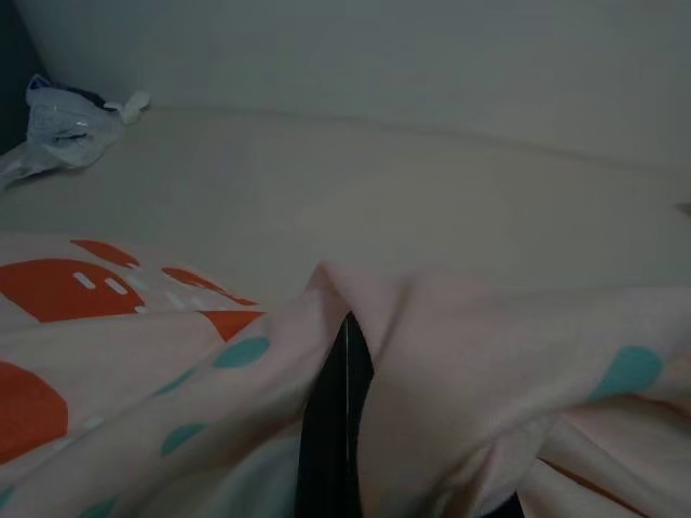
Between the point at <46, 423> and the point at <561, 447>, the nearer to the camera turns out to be the point at <561, 447>.
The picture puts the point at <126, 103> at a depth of 36.5 inches.
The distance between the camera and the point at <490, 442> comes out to 2.6 inches.
